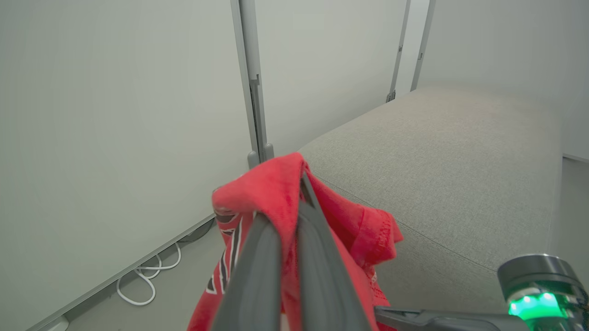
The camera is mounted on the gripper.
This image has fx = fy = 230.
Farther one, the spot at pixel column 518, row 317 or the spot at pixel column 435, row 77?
spot at pixel column 435, row 77
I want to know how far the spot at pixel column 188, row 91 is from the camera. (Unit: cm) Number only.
58.4
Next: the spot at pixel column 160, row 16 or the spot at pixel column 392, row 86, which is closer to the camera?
spot at pixel column 160, row 16
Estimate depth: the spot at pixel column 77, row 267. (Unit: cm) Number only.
52.6
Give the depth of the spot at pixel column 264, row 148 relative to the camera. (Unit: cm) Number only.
85.6
